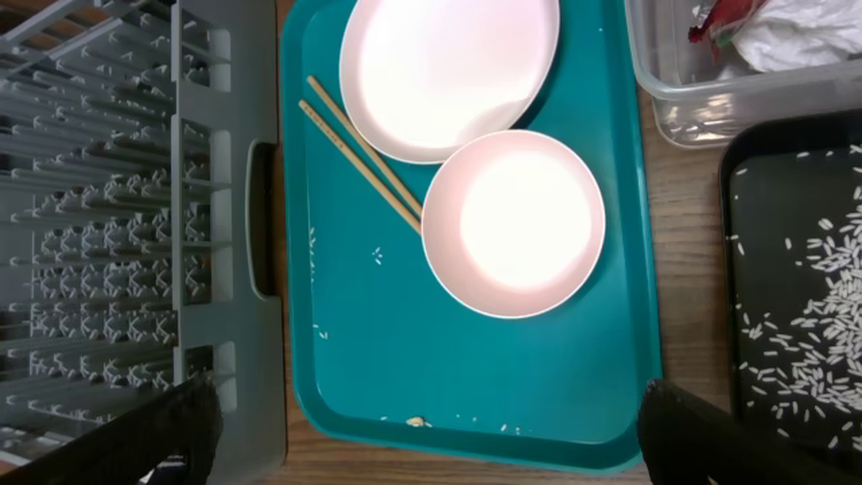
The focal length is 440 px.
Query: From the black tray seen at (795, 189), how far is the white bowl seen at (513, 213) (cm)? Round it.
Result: About 16 centimeters.
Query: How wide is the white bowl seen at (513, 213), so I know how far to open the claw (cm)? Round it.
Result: About 12 centimeters.
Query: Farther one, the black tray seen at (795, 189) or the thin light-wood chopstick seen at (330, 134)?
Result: The thin light-wood chopstick.
